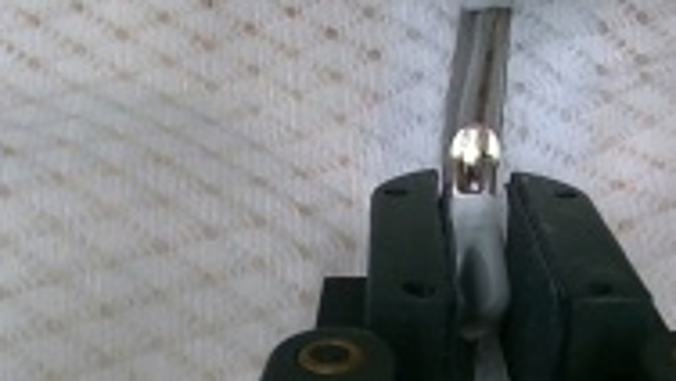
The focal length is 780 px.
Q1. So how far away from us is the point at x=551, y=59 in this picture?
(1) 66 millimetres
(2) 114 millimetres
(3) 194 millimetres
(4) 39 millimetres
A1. (2) 114 millimetres

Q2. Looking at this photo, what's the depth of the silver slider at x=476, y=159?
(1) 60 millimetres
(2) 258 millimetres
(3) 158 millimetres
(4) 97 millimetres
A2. (4) 97 millimetres

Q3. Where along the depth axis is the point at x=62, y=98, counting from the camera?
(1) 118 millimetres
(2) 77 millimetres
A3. (1) 118 millimetres

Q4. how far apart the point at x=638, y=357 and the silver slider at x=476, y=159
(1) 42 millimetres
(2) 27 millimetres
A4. (1) 42 millimetres

